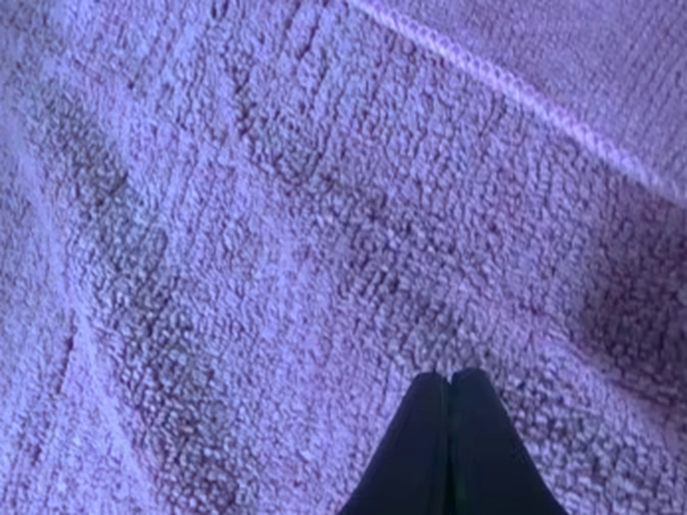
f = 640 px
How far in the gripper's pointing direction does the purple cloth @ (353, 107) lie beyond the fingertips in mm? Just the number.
72
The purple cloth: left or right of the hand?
left
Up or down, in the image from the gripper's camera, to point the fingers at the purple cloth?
up
